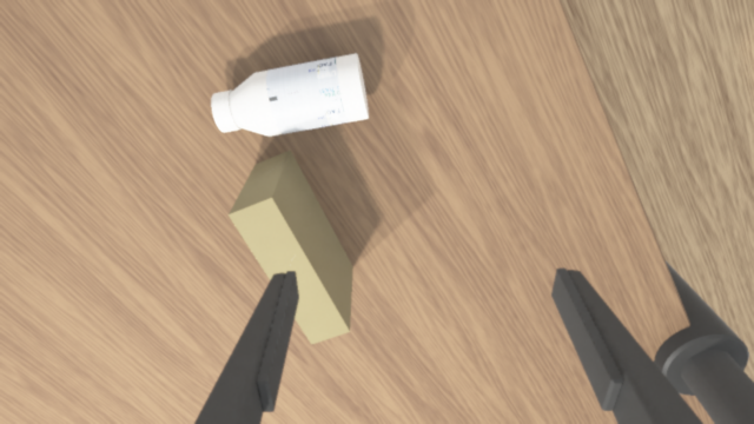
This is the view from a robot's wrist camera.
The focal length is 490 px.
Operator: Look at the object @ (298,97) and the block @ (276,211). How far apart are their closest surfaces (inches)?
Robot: 0.9 inches
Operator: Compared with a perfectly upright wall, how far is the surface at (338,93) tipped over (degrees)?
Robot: 81°
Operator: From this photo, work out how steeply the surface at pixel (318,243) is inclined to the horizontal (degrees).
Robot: 90°
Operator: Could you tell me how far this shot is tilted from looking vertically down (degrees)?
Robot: 28°
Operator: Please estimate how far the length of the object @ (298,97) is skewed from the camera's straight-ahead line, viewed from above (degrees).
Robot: 81°
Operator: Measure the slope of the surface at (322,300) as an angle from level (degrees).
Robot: 1°
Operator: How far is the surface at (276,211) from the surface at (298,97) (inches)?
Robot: 3.3 inches
